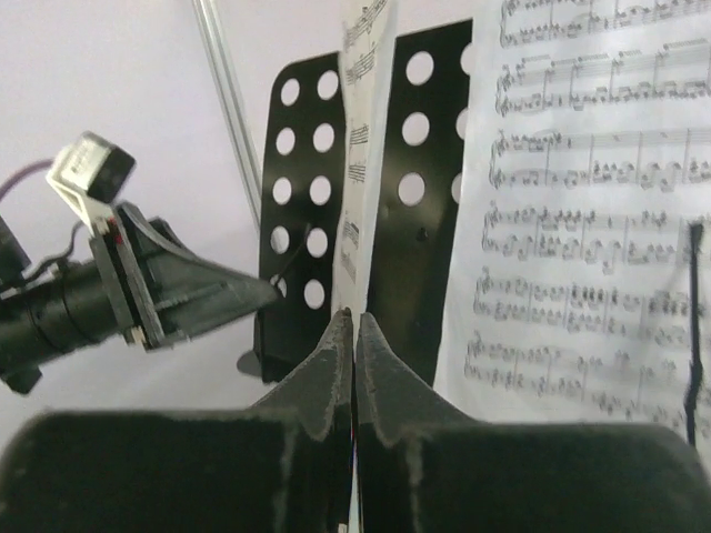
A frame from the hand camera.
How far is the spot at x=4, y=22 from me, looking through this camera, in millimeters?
around 643 mm
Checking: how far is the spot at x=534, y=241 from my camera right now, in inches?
around 11.4 in
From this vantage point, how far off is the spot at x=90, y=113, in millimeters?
around 737 mm
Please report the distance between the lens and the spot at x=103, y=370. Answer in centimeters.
around 80.5 cm
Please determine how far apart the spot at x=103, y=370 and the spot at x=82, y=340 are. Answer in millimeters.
around 541 mm
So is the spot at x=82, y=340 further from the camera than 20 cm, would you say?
yes
